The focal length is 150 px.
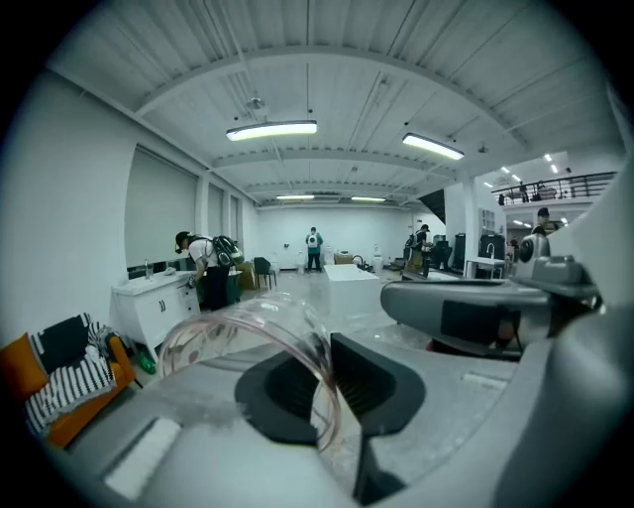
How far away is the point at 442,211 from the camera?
12.180ft

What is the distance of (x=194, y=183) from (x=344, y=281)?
3.24 metres

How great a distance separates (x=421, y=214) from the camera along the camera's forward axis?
4682 mm

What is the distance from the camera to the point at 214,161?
87.91 inches

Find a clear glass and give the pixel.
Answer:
(248,322)

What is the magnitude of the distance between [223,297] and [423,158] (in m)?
4.09

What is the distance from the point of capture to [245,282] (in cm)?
327.2

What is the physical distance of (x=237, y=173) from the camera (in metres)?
2.89

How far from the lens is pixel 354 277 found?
2.19 m

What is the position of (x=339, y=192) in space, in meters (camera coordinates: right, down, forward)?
(0.553, -1.934, 4.301)

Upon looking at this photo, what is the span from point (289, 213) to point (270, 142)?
2791mm

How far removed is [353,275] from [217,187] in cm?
352.1

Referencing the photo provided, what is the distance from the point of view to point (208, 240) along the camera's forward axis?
1470 millimetres

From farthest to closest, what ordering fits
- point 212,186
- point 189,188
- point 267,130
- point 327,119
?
point 212,186 > point 189,188 > point 327,119 > point 267,130

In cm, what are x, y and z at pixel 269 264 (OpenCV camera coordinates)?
(-113.7, 16.9, 323.2)

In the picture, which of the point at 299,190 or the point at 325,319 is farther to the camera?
the point at 299,190

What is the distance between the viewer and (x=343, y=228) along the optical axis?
4929 millimetres

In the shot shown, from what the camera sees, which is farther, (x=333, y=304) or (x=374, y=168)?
(x=374, y=168)
